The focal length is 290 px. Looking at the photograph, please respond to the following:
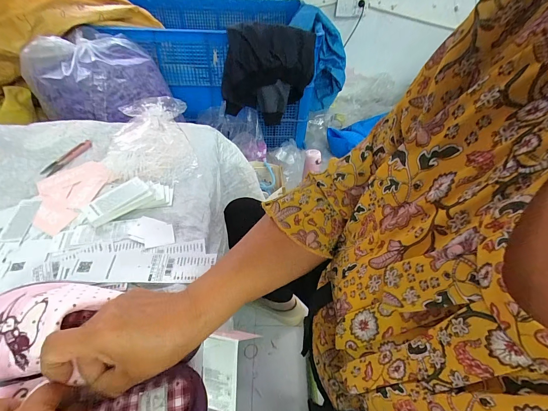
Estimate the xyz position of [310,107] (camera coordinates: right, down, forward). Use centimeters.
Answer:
(19.5, -51.9, 152.8)

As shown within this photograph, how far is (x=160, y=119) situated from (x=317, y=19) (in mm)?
959

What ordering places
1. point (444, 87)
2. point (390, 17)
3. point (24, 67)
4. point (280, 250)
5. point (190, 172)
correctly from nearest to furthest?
point (444, 87), point (280, 250), point (190, 172), point (24, 67), point (390, 17)

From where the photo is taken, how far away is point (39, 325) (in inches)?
10.36

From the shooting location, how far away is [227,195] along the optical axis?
0.732m

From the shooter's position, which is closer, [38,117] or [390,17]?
[38,117]

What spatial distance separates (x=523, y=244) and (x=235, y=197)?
0.651 meters

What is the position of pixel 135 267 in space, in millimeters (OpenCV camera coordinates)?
(-185, 82, 387)

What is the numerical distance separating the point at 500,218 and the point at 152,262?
381 millimetres

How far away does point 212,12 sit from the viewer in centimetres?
145.6

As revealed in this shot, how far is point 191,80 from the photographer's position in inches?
46.57

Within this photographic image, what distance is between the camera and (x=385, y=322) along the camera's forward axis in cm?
23.7

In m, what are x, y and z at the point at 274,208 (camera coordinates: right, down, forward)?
(0.001, 0.004, 0.316)

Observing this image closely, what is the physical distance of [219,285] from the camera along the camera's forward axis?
0.933 feet

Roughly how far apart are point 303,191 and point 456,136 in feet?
0.538

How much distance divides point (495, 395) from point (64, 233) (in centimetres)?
50.3

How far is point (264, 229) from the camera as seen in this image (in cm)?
31.8

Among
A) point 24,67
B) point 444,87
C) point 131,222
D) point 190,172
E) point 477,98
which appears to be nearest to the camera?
point 477,98

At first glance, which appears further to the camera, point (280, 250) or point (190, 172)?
point (190, 172)

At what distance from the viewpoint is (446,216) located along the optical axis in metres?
0.191

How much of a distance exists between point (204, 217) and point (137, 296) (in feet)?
0.660

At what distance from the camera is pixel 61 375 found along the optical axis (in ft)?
0.810

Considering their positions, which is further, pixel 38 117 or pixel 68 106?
pixel 38 117
